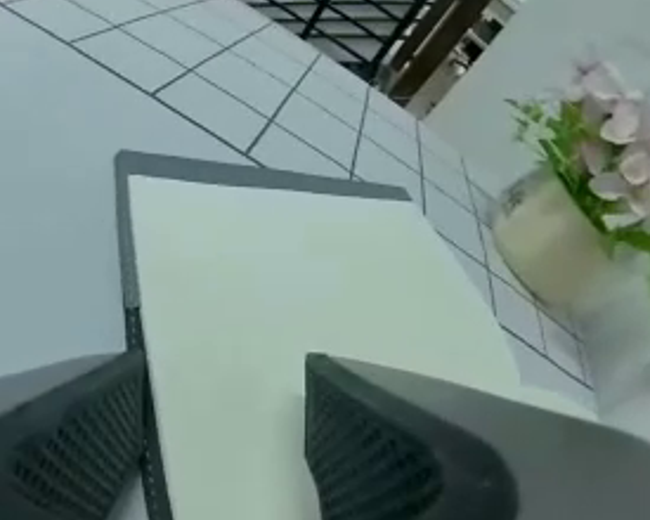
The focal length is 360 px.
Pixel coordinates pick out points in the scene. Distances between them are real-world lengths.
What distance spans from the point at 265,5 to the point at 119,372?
2.947 meters

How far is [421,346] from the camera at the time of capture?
0.574 feet

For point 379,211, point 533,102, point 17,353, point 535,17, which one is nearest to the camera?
point 17,353

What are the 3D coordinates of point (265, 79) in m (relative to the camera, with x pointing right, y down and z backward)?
(-0.044, -0.148, -0.265)

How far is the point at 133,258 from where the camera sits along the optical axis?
12.5 cm

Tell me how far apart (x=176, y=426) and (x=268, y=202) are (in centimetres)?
10.8

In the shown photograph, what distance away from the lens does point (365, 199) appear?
0.727 ft

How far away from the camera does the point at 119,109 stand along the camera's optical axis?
0.158 meters

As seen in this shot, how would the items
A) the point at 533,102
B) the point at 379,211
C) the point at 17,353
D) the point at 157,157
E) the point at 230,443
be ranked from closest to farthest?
the point at 17,353
the point at 230,443
the point at 157,157
the point at 379,211
the point at 533,102

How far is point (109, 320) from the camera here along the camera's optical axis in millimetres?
111

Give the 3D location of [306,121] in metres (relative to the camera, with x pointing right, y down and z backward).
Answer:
(-0.011, -0.105, -0.261)

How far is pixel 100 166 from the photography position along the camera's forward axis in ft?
0.444

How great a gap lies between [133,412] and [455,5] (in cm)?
267.9

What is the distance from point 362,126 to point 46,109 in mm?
259

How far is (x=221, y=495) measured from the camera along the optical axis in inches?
4.44

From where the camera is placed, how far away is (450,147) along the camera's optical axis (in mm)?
421

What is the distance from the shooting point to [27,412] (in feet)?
0.196

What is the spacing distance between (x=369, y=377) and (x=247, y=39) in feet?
1.037

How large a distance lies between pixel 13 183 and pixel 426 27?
2.988 m

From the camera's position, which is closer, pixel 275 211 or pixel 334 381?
pixel 334 381

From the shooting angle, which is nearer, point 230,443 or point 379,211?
point 230,443

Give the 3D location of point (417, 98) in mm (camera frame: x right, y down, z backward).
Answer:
(719, -1142, -2481)

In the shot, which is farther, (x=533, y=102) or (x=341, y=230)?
(x=533, y=102)
